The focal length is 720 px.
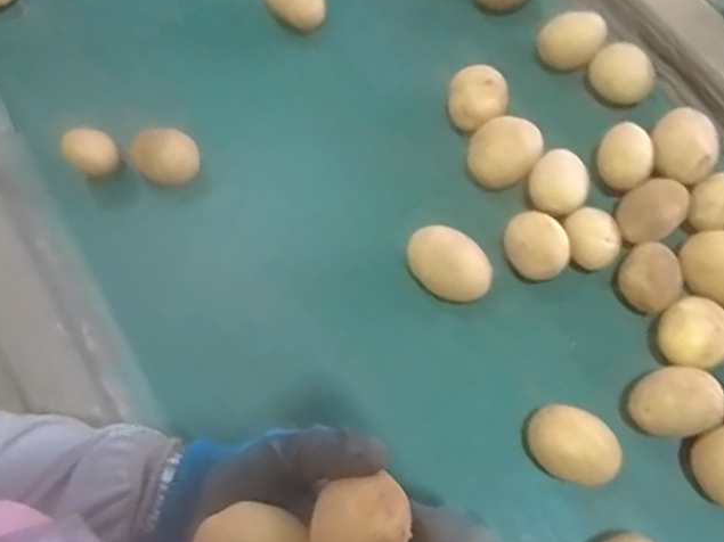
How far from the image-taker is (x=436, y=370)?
0.556m

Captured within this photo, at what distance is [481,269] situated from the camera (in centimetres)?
52.8

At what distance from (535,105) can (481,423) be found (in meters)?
0.283

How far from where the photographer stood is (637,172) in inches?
21.45

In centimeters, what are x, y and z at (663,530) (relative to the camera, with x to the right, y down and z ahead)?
(20.2, 17.4, 48.7)

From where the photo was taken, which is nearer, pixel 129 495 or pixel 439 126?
pixel 129 495

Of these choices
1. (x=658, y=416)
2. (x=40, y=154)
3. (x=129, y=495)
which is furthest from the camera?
(x=40, y=154)

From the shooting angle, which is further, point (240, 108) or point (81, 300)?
point (240, 108)

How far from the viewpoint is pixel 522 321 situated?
548mm

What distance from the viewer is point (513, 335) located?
0.547 metres

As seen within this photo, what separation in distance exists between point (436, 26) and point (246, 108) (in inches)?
7.44

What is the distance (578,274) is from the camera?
1.812 ft

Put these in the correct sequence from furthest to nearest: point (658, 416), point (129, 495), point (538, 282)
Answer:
point (538, 282) → point (658, 416) → point (129, 495)

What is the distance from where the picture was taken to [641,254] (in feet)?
1.709

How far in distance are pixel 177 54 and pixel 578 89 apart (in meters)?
0.368

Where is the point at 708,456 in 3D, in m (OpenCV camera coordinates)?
(0.224, 0.120, 0.467)

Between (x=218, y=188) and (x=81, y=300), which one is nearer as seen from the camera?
(x=81, y=300)

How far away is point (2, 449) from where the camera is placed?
1.213 feet

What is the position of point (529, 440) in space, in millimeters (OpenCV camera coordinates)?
(112, 113, 484)

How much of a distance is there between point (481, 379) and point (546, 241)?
0.115 m

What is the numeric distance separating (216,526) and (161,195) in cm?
34.2

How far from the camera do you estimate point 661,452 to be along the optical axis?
50.1 centimetres

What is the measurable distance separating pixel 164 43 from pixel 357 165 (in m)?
0.231
